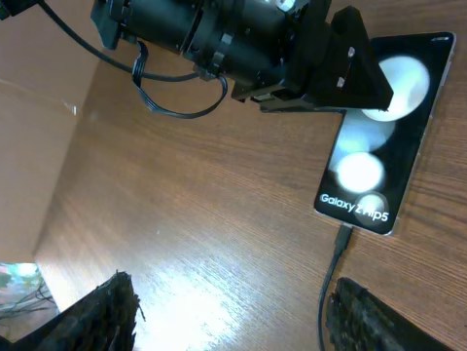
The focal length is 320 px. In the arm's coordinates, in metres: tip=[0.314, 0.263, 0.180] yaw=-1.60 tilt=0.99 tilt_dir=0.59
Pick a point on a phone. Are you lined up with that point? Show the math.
Phone: pixel (376, 151)
Spot straight below the gripper: (408, 284)
Gap right in the picture ≈ -0.008 m
Gap up in the picture ≈ 0.105 m
Picture right, in the arm's axes = (cos(yaw), sin(yaw)) = (cos(-1.60), sin(-1.60)) = (-0.029, -1.000)
Picture up, in the arm's axes = (-sin(yaw), cos(yaw)) = (1.000, -0.029)
Move = gap right × picture right + gap up × picture up = -0.008 × (-0.029, -1.000) + 0.105 × (1.000, -0.029) = (0.105, 0.005) m
New position = tip + move = (0.314, 0.263) + (0.105, 0.005) = (0.419, 0.268) m
Distance to move = √(0.105² + 0.005²) = 0.105 m
Lined up (within 0.02 m)? 0.105 ≥ 0.02, so no
